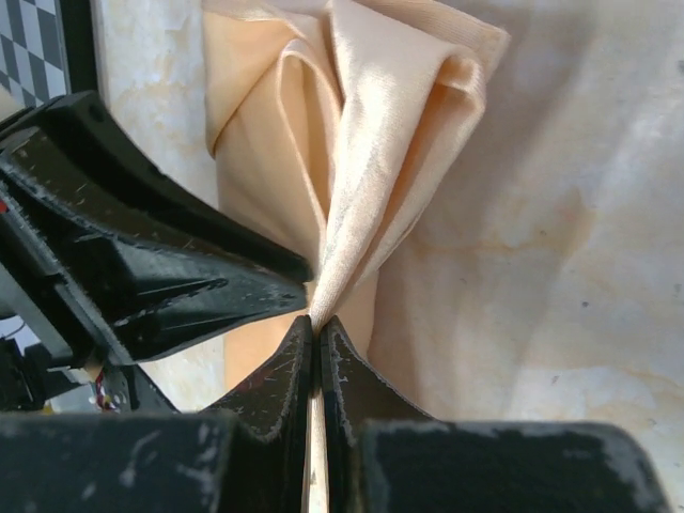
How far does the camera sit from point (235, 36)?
0.21 metres

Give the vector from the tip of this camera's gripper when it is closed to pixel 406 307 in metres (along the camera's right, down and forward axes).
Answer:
(0.033, -0.001, 0.038)

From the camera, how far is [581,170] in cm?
12.8

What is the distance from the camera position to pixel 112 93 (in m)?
0.32

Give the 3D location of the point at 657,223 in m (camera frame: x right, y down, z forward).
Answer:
(0.081, -0.008, 0.119)

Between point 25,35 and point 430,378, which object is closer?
point 430,378

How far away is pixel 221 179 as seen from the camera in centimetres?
24.4

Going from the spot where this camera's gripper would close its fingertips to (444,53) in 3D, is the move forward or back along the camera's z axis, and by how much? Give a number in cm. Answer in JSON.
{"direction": "back", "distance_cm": 1.8}

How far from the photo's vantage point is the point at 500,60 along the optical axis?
134 mm

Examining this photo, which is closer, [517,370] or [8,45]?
[517,370]

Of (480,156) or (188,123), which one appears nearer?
(480,156)

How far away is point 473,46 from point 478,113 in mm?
19

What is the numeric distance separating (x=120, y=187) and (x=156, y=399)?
312mm

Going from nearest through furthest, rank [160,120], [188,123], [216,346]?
[188,123] → [160,120] → [216,346]

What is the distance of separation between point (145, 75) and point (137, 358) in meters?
0.18

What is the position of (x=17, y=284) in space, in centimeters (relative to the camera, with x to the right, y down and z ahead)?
(-11.7, 1.0, 16.2)

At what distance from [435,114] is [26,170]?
0.13 m

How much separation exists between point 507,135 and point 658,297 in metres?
0.06

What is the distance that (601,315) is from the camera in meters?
0.14

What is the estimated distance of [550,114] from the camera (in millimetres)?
130

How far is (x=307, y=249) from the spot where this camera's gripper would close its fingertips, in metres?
0.07

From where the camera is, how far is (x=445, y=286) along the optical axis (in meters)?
0.17

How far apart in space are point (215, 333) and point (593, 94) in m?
0.16

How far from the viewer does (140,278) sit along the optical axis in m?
0.18

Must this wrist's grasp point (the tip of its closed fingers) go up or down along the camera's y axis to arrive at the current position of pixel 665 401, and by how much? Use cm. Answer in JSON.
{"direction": "down", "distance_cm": 1.9}

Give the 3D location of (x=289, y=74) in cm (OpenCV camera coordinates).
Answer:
(-2.2, -7.6, 19.2)

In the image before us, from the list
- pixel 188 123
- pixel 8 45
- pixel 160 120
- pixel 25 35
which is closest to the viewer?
pixel 188 123
